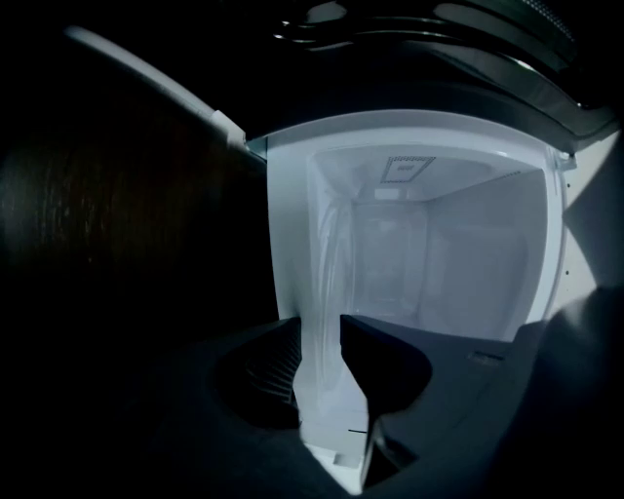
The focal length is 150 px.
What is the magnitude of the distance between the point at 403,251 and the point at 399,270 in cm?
3.9

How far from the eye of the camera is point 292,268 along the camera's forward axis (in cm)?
10.8

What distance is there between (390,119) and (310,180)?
0.061 meters

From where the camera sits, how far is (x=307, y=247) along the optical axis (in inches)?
4.04

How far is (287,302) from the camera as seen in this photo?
11.7 cm

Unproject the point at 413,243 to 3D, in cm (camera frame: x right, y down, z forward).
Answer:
(19.0, -0.7, 25.7)

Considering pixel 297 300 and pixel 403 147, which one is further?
pixel 297 300

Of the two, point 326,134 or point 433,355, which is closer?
point 433,355

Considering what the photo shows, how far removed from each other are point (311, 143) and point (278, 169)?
27 millimetres

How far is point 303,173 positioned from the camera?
0.086 metres

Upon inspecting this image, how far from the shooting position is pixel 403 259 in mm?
267

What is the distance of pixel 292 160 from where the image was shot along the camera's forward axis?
0.281ft

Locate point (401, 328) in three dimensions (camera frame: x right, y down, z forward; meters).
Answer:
(0.041, 0.040, 0.061)

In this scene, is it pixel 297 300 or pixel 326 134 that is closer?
pixel 326 134

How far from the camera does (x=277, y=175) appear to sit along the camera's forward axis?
0.091 metres

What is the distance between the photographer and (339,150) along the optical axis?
0.080m

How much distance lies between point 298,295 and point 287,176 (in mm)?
87

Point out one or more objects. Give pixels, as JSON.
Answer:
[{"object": "clear glass turntable plate", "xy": [328, 253]}]
